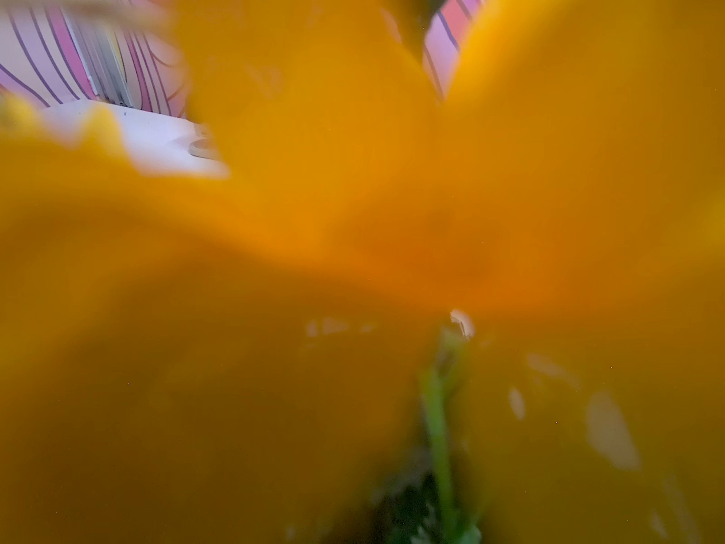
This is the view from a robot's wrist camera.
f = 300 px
Distance from the point at [377, 447] to the point at [372, 470]? Measure in mm. No need to be exact. Number only.
5
Tell me the distance between the camera and the point at [52, 33]. Measure in mm. No need to be exact. Number only.
445
The point at [331, 520]: more than 40 millimeters from the lens or not?
Yes
what depth is the point at [377, 447] at
Measure in mm. No need to be exact. Number only.
70
I want to know how far the point at [46, 107] is from the camera. Measure in mm. No need to be exact. Number only.
444
